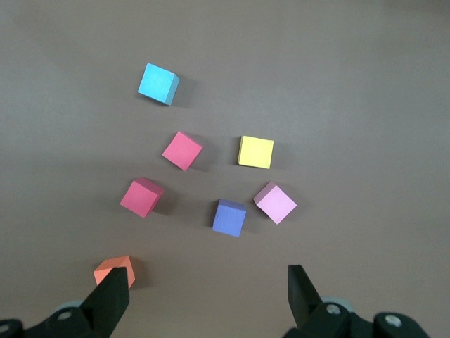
Query: Project the centers of the yellow block @ column 255, row 151 and the pink block @ column 183, row 149 onto the image's horizontal axis. Which end of the resulting interval, left or right, comes from the pink block @ column 183, row 149?
Result: left
Query: Cropping steadily from the left border, which object starts losing pixels first: the yellow block @ column 255, row 151 or the light blue block @ column 159, row 82?
Result: the light blue block
Query: If the photo is revealed on screen with a downward wipe, which of the light blue block @ column 159, row 82 or the yellow block @ column 255, row 151 shows up first?
Result: the light blue block
